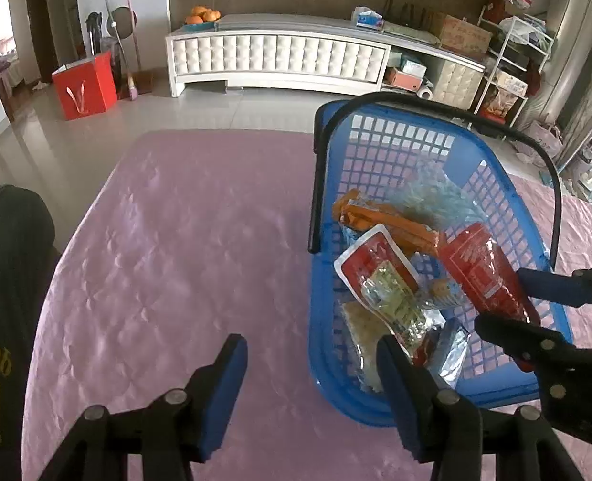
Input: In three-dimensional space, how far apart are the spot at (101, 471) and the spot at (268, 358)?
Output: 18.5 cm.
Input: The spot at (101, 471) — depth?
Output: 4.0 cm.
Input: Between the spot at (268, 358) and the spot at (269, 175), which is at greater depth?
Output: The spot at (269, 175).
